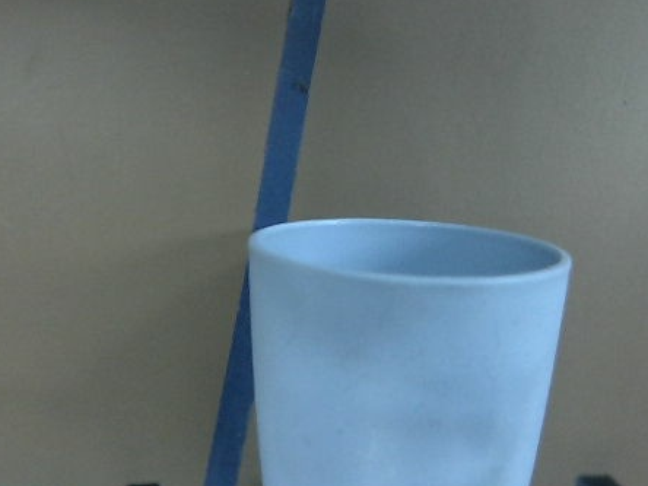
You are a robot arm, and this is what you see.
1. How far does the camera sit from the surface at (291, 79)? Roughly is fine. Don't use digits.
twenty-one centimetres
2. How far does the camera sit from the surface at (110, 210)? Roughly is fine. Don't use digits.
twenty centimetres
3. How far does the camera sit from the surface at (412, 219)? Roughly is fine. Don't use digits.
twenty-two centimetres
